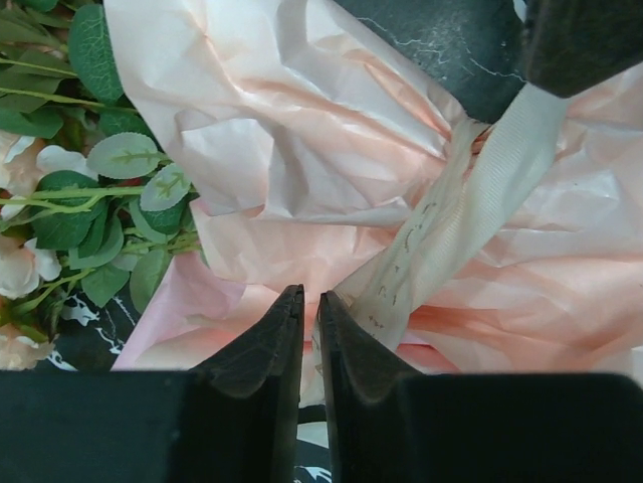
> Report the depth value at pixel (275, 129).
15.0 cm
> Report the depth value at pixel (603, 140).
14.5 cm
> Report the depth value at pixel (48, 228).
25.6 cm
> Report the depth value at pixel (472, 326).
18.6 cm
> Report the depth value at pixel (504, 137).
13.3 cm
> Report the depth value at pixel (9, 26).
19.3 cm
